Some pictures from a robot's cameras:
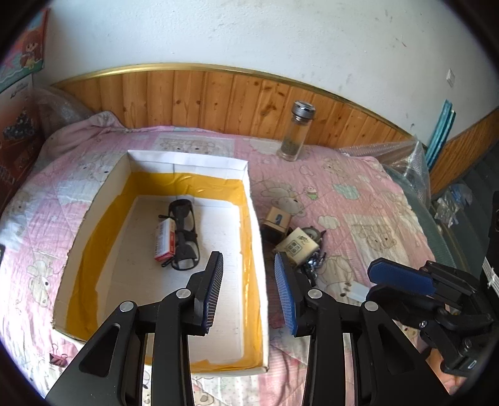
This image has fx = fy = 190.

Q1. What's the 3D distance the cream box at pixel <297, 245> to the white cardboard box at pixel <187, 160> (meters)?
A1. 0.241

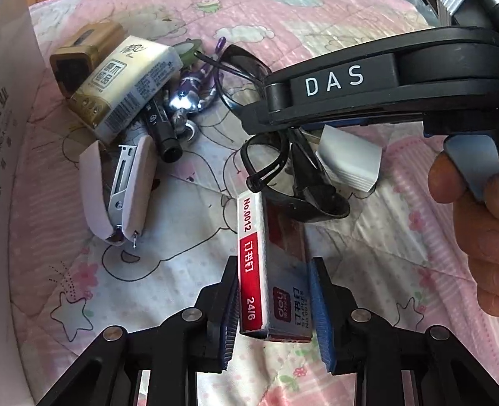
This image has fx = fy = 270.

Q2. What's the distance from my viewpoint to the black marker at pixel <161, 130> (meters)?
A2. 0.150

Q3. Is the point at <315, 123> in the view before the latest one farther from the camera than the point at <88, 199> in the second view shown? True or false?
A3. true

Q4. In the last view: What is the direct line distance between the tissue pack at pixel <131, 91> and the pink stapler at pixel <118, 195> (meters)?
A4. 0.068

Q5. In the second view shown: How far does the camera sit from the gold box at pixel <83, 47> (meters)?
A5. 0.144

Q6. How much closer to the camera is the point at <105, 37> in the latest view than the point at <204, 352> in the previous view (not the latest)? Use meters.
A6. 0.054

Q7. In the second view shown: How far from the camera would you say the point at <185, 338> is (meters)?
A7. 0.070

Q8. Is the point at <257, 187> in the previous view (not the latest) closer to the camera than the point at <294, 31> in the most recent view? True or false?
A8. false

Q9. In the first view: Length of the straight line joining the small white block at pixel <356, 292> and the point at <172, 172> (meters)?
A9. 0.410

